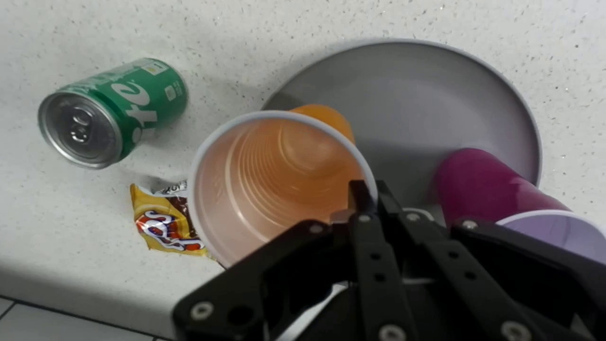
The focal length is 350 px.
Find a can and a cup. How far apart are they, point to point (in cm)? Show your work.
Can: pixel (106, 112), depth ≈ 21.1 cm
Cup: pixel (278, 160), depth ≈ 22.3 cm
Difference across the image ≈ 10.8 cm
Depth difference = 22.3 − 21.1 = 1.2 cm
Straight-line distance = √(difference across the image² + depth difference²) = √(10.8² + 1.2²) = 10.9 cm
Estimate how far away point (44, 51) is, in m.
0.306
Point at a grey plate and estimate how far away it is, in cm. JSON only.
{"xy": [428, 103], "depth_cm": 28.9}
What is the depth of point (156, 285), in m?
0.445
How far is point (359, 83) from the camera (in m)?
0.286
